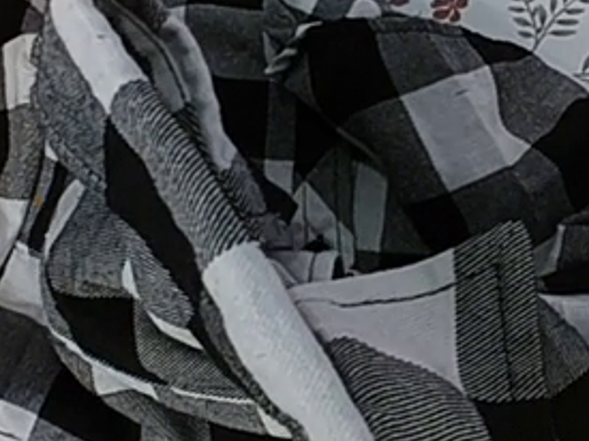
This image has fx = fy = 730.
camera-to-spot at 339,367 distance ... 11 centimeters.
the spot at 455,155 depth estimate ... 25 centimeters.
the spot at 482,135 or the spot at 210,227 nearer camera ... The spot at 210,227.
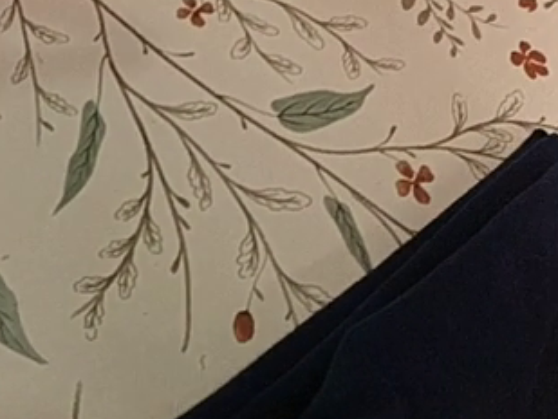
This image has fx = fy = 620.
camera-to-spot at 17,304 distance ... 14 centimeters.
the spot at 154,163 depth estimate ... 17 centimeters.
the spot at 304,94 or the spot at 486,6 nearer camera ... The spot at 304,94.
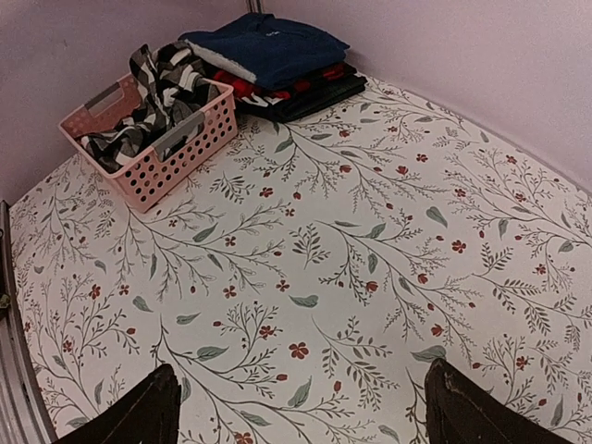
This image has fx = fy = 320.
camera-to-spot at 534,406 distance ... 20 centimeters.
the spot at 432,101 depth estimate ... 50 centimeters.
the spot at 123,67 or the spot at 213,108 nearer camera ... The spot at 213,108.
